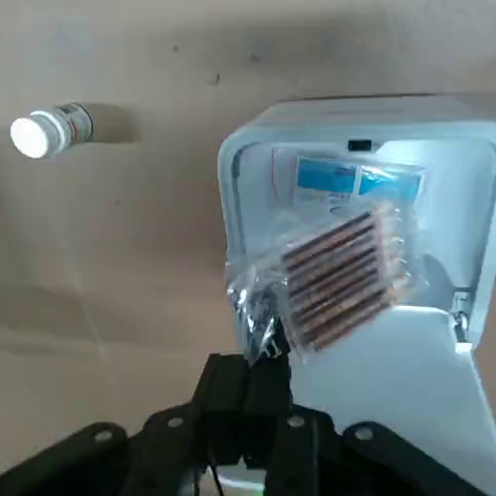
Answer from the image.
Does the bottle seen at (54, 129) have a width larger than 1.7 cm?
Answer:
Yes.
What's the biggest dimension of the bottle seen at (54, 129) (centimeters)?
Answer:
6.2 cm.
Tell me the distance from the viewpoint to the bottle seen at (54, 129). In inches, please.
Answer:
11.8 in.
